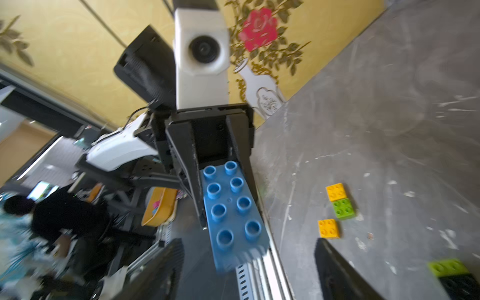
<question>If the blue lego brick at (239, 236) gets picked up only if it is not farther from the camera than the green brick at (342, 205), does the blue lego brick at (239, 236) get picked up?
a: no
b: yes</question>
<answer>b</answer>
<question>If the two objects switched spots, which would shift left in the camera's view, the blue lego brick at (239, 236) or the yellow brick at (327, 225)?
a: the blue lego brick
b: the yellow brick</question>
<answer>b</answer>
<question>After mirroring the image left-to-right, would the blue lego brick at (239, 236) sit to the right or left of the green brick at (342, 205)?
a: left
b: right</question>
<answer>b</answer>
<question>Suppose the blue lego brick at (239, 236) were placed in the green brick at (342, 205)'s spot. Would it appear larger in the camera image than it does now?
a: no
b: yes</question>
<answer>a</answer>
<question>Would telling the robot to swing its gripper leftward in the camera frame send it toward it or away from it, with respect to the green brick at (342, 205)?
a: away from it
b: toward it</question>
<answer>a</answer>
